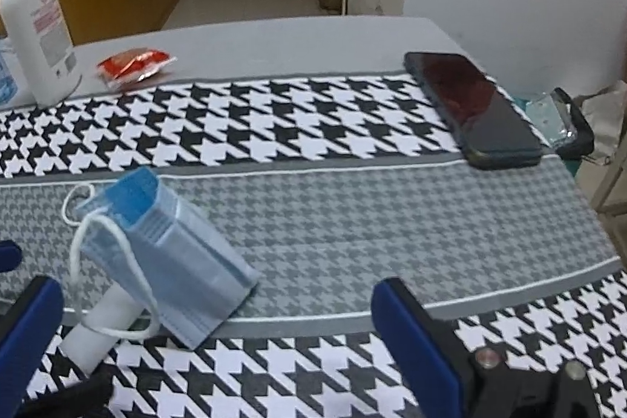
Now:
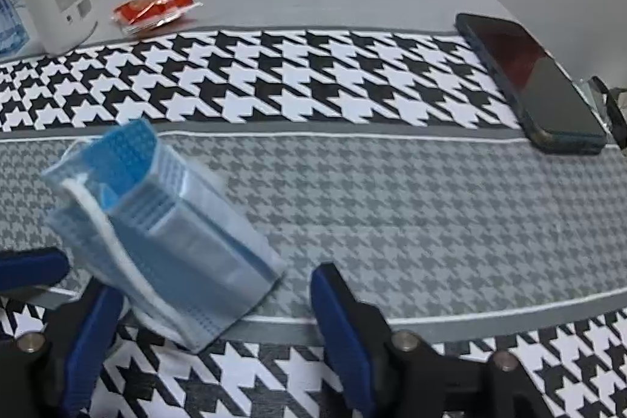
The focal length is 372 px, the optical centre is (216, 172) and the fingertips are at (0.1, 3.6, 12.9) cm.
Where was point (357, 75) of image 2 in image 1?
[314, 119]
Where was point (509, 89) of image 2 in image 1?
[449, 118]
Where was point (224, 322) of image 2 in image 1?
[213, 323]
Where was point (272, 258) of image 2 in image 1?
[248, 271]
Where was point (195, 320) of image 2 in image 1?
[190, 323]
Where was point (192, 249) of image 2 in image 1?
[185, 260]
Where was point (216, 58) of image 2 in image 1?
[192, 109]
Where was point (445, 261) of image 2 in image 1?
[390, 266]
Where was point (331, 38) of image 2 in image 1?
[291, 86]
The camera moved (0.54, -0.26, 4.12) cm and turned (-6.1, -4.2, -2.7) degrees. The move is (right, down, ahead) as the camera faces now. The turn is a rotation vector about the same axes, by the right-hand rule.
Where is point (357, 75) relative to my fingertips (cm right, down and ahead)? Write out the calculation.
In image 1: (314, 119)
Lens distortion: too large to triangulate
Depth by eye ≈ 23.0 cm
Right of the camera ≈ 9.4 cm
Down from the camera ≈ -6.5 cm
From the fingertips = (right, down, depth) - fingertips = (9.4, -6.5, 23.0) - (0.1, 3.6, 12.9) = (9.3, -10.1, 10.1) cm
If I closed now, would that point be between the fingertips? no
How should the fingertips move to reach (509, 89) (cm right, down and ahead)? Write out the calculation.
In image 1: (449, 118)
Lens distortion: too large to triangulate
Depth by eye ≈ 18.7 cm
Right of the camera ≈ 19.7 cm
Down from the camera ≈ -5.6 cm
From the fingertips = (right, down, depth) - fingertips = (19.7, -5.6, 18.7) - (0.1, 3.6, 12.9) = (19.6, -9.2, 5.8) cm
If I closed now, would that point be between the fingertips? no
